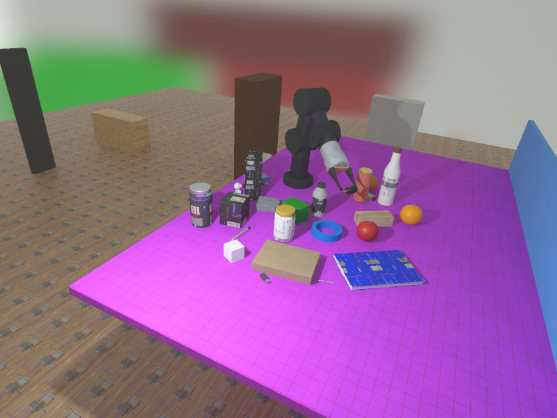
Question: What's the distance from my viewpoint to the jar @ 284,223? Report lengths in centimetres.
Answer: Roughly 110.1 cm

Question: How much distance lies between the box @ 267,204 and the surface at 301,174, point to point? Report lengths in centimetres.
Answer: Roughly 26.8 cm

Question: So how far is the book @ 377,269 from the jar @ 284,223? Report lengths in centimetres.
Answer: Roughly 30.6 cm

